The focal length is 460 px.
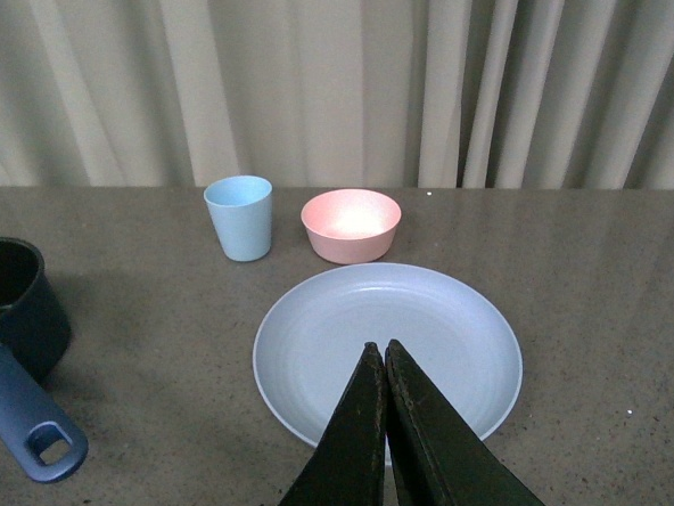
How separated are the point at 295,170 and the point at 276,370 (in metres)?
0.404

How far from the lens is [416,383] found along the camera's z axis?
0.272 ft

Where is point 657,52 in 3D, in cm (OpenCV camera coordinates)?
(40.9, -25.5, 56.5)

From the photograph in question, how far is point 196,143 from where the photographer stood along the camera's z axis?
0.673m

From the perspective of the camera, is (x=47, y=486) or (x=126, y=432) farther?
(x=126, y=432)

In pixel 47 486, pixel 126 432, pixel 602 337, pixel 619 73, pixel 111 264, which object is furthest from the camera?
pixel 619 73

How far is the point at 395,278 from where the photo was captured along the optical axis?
477 millimetres

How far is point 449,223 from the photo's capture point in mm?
607

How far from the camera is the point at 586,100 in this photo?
24.34 inches

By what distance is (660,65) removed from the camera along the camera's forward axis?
0.570 m

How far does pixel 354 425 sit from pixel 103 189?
0.762m

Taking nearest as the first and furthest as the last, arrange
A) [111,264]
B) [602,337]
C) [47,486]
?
1. [47,486]
2. [602,337]
3. [111,264]

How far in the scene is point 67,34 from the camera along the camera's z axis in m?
0.594

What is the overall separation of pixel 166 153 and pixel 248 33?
236 mm

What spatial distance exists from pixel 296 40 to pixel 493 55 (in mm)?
255

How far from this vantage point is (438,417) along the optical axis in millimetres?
74

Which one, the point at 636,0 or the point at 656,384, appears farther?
the point at 636,0

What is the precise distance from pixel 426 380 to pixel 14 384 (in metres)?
0.299

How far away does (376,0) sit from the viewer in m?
0.554

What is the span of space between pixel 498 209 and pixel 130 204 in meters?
0.538

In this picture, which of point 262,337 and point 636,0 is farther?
point 636,0

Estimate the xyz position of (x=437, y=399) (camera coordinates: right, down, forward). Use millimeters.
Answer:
(18, 26, 79)

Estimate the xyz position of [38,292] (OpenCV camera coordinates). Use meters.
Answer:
(-0.258, 0.034, 0.393)
